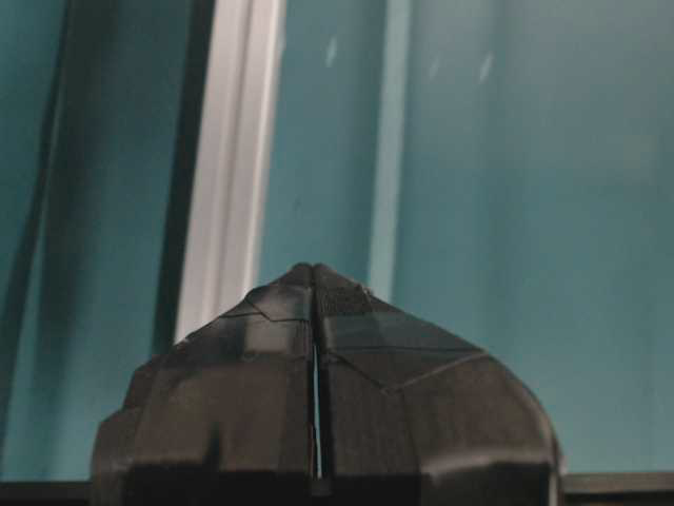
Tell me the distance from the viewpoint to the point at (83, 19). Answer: 0.390 meters
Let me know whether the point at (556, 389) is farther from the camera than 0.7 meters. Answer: nope
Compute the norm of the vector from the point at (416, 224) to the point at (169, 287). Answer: 0.141 meters
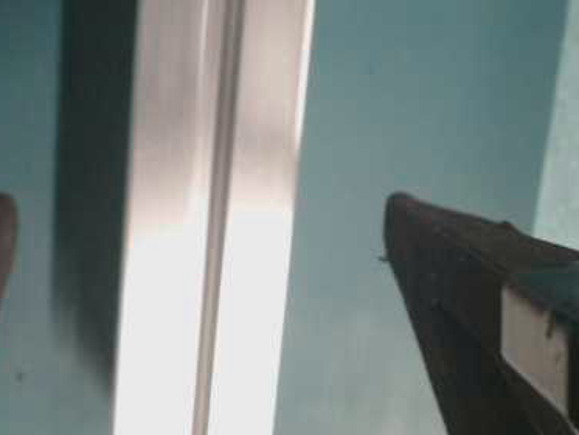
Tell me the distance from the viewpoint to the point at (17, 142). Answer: 0.225 meters
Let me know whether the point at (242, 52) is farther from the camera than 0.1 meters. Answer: yep
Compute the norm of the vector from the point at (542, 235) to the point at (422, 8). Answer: 0.062 meters
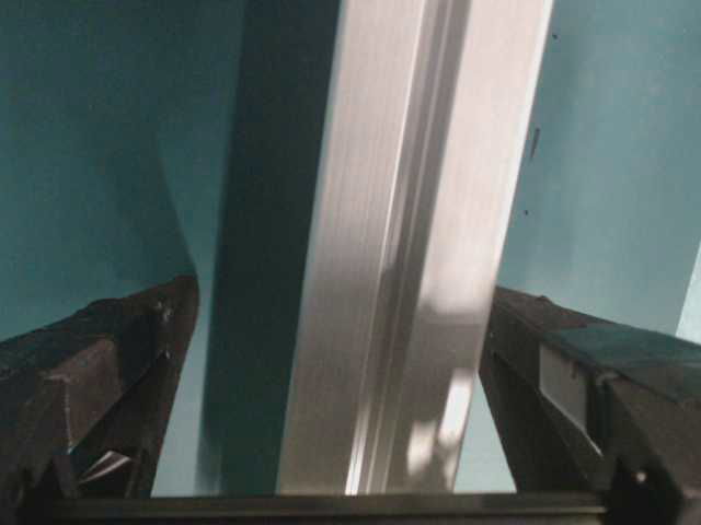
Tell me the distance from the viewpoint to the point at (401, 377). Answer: 0.103 meters
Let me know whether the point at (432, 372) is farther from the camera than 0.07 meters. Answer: yep
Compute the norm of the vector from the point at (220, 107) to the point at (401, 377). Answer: 0.081 meters
